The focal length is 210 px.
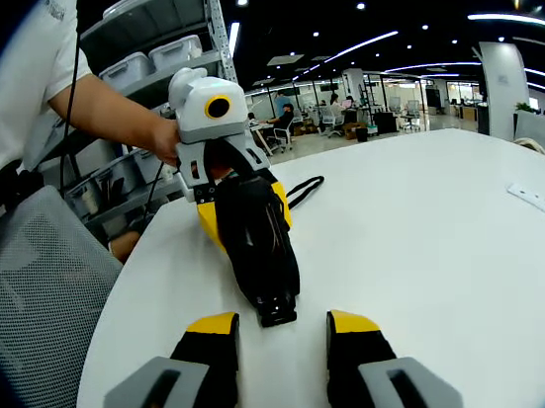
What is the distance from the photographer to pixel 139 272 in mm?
224

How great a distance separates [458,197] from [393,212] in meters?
0.109

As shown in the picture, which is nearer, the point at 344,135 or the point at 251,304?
the point at 251,304

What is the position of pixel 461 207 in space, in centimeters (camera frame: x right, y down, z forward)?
(22.1, 0.1, 17.2)

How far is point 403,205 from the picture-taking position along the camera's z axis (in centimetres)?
21.4

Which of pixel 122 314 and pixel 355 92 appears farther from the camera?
pixel 355 92

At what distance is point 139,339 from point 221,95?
9.15 inches

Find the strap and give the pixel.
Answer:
(301, 191)

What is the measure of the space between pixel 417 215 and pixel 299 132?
5.482 meters

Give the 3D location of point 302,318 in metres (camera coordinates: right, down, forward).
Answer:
(0.019, 0.076, 0.124)

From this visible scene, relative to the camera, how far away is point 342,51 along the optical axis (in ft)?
13.500

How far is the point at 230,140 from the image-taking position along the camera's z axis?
22.3 centimetres

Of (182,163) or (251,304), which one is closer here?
(251,304)

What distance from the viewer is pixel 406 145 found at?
1.491 feet

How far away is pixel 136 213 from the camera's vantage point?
1633 millimetres

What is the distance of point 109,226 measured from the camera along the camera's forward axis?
154.5 cm

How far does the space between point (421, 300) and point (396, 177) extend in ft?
0.780

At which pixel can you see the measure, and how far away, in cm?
[255, 238], 12.8 cm

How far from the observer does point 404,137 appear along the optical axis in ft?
1.811
